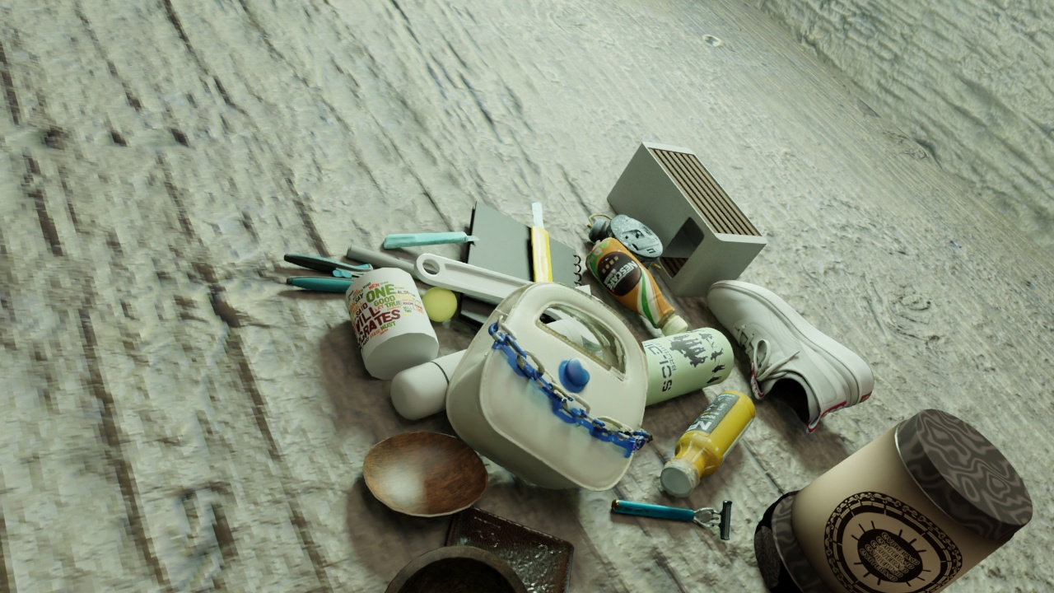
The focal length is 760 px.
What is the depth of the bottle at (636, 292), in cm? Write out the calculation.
Edge pixels: (594, 244), (682, 332)
Physical size across the line of sight ≈ 17.1 cm
Size in the image = √((682 − 594)² + (332 − 244)²) = 124 px
Distance = focal length × physical size ÷ size in the image = 760 × 17.1 ÷ 124 = 104.8 cm
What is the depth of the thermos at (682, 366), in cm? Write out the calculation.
Edge pixels: (648, 374), (734, 355)
Physical size across the line of sight ≈ 10.7 cm
Size in the image = √((734 − 648)² + (374 − 355)²) = 88 px
Distance = focal length × physical size ÷ size in the image = 760 × 10.7 ÷ 88 = 92.4 cm
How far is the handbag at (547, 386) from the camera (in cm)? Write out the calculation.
Edge pixels: (547, 283), (547, 488)
Physical size across the line of sight ≈ 20.4 cm
Size in the image = 488 − 283 = 205 px
Distance = focal length × physical size ÷ size in the image = 760 × 20.4 ÷ 205 = 75.6 cm
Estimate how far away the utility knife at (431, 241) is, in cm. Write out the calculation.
Edge pixels: (382, 245), (478, 237)
Physical size across the line of sight ≈ 11.9 cm
Size in the image = √((478 − 382)² + (245 − 237)²) = 96 px
Distance = focal length × physical size ÷ size in the image = 760 × 11.9 ÷ 96 = 94.2 cm
